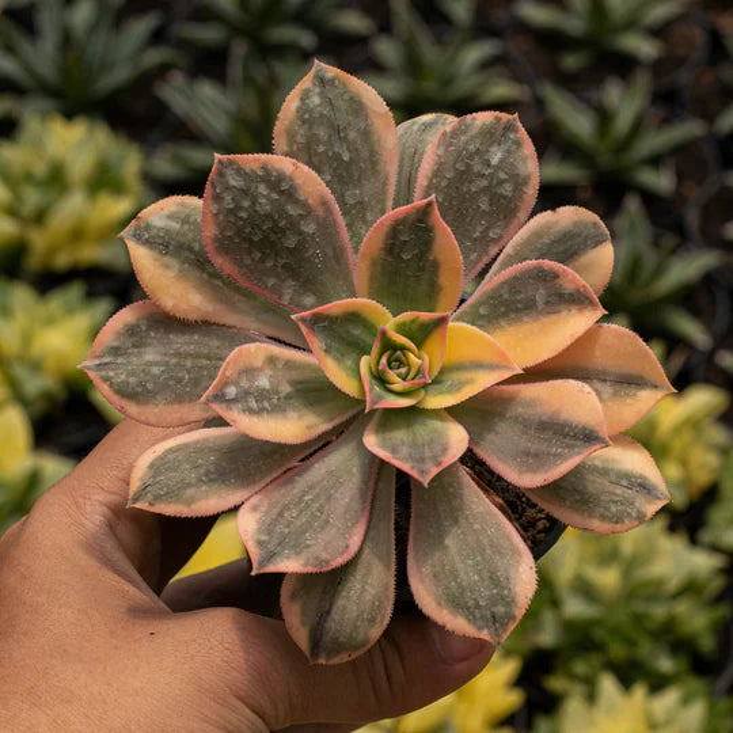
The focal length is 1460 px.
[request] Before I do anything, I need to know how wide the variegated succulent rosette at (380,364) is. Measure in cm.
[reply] About 12.5 centimetres.
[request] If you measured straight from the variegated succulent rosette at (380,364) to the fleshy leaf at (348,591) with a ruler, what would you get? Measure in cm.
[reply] Straight line: 5.3 centimetres.
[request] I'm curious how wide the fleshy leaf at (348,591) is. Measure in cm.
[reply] It's about 2.4 centimetres across.
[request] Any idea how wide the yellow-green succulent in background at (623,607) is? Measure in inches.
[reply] 3.5 inches or so.
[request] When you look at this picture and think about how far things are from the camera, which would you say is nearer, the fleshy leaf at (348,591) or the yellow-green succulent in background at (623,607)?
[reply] I'd say the fleshy leaf.
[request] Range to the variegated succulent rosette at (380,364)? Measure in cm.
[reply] It's about 33.7 centimetres away.
